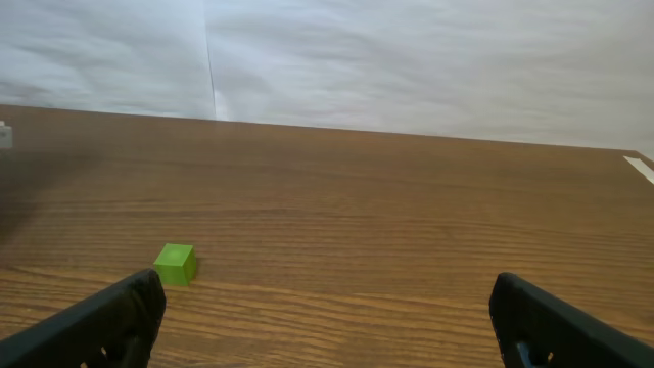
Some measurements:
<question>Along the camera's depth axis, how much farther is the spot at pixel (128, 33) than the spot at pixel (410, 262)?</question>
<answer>21.3 cm</answer>
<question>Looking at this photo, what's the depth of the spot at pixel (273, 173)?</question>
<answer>49.2 cm</answer>
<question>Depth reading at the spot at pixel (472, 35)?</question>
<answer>53.6 cm</answer>
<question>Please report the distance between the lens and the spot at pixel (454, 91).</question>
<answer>58.9 cm</answer>
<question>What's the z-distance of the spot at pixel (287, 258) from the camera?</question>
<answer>34.8 cm</answer>
